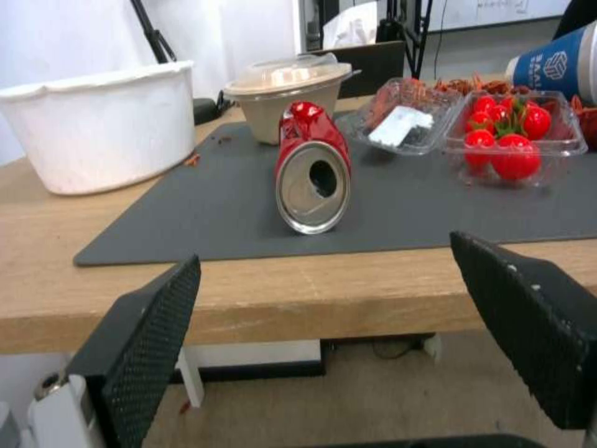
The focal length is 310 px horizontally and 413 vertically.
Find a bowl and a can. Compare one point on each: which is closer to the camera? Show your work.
Bowl: pixel (104, 131), depth ≈ 32.2 cm
Can: pixel (313, 157), depth ≈ 20.8 cm
Comparison: 20.8 < 32.2
Closer: can
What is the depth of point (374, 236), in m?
0.218
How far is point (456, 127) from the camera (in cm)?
30.3
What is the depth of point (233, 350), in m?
1.092
